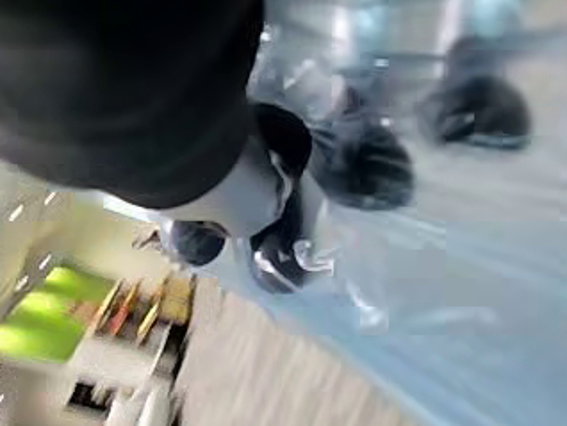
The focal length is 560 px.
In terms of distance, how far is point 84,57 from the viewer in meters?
0.051

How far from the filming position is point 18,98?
0.179ft

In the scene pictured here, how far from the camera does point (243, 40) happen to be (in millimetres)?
66

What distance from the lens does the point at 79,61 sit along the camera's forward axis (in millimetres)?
51

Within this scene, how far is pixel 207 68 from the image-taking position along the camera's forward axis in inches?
2.41

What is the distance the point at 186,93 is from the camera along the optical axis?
6.1 cm

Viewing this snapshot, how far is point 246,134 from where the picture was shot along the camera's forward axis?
0.085 metres

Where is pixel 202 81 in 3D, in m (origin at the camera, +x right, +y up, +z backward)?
(-0.009, 0.015, -0.062)

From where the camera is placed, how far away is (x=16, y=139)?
0.205ft

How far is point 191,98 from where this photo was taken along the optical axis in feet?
0.205

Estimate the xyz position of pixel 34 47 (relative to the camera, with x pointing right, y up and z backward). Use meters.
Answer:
(-0.022, 0.015, -0.049)

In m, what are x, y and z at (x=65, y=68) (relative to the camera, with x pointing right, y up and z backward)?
(-0.020, 0.014, -0.052)
